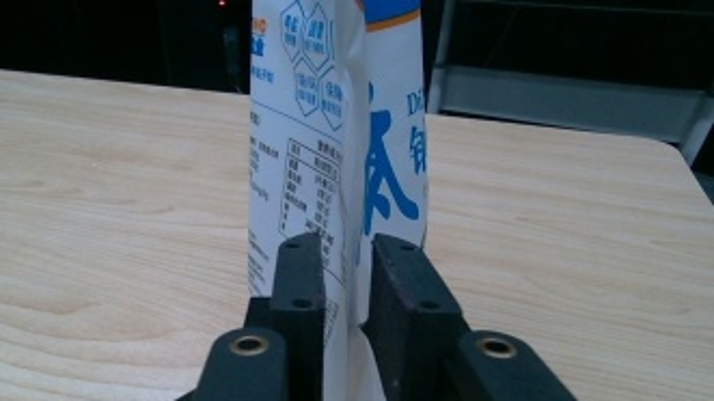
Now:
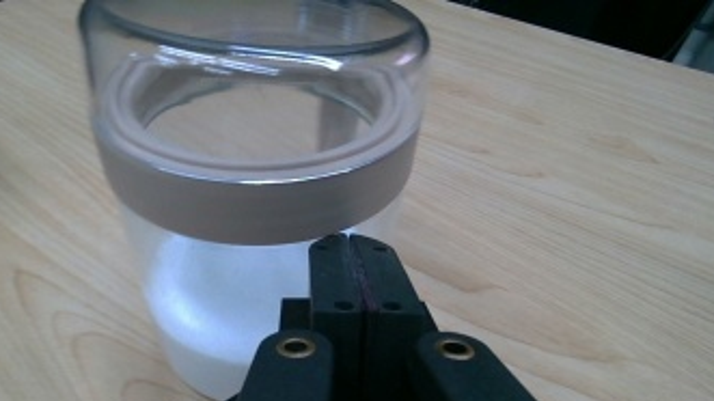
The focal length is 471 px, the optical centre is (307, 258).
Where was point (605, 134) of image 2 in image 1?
[240, 167]
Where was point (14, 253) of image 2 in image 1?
out of view
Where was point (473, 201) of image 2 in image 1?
[103, 243]
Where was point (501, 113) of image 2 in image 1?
[160, 168]
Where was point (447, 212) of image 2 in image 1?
[76, 256]
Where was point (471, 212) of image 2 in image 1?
[98, 251]
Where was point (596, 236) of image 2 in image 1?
[196, 245]
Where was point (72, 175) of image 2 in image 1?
out of view
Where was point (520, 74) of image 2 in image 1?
[191, 133]
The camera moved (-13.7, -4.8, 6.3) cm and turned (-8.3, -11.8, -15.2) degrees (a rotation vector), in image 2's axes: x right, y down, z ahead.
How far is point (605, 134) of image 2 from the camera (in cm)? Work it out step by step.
Same point in image 1: (240, 167)
Lens distortion: small
Corrected for the turn = (240, 167) rotated by (8.3, 11.8, 15.2) degrees = (372, 92)
Parallax in x = 372 − 605 = -233 px
Pixels from centre = 372 − 307 = 65 px
Depth = (focal length × move right − pixels from centre × move ahead) / parallax = (471 × (-13.7) − 65 × 6.3) / (-233) = (-6452.7 − 409.5) / (-233) = -6862.2 / (-233) = 29.5 cm
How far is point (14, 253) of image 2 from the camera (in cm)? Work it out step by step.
Same point in image 1: out of view, so can't triangulate
Depth by eye ≈ 20.0 cm
